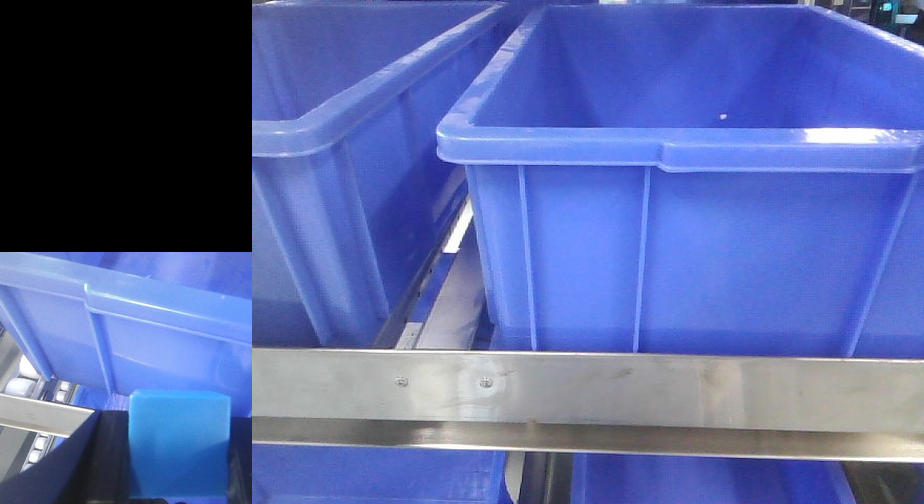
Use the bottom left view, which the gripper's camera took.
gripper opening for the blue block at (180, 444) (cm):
3.2
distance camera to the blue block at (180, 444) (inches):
4.0
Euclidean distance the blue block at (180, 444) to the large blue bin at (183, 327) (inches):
3.7
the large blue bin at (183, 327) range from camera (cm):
18.2
